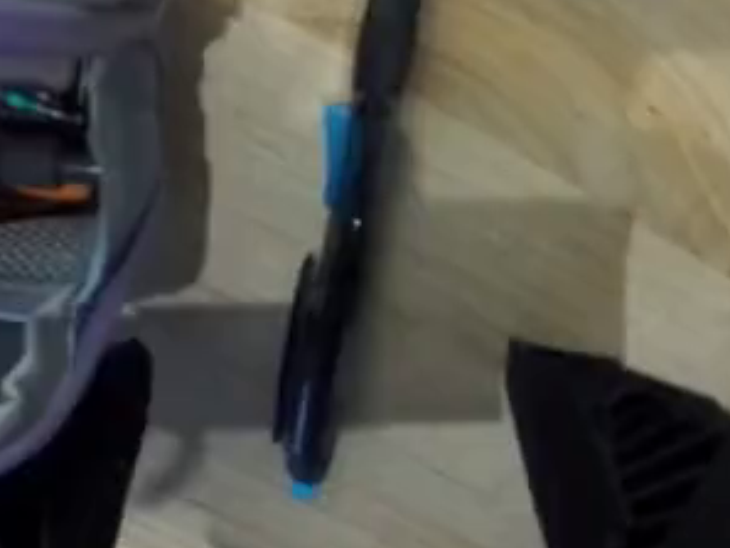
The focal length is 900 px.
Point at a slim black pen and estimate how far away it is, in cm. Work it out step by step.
Pixel: (337, 239)
Edges: (324, 171), (382, 183)
Size in pixels = sqrt((382 - 324)**2 + (183 - 171)**2) = 59 px
Actual size ~ 1.3 cm
Depth = focal length * actual size / size in pixels = 900 * 1.3 / 59 = 19.8 cm
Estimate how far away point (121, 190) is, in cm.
16.7
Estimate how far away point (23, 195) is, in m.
0.173
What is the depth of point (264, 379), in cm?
21.6
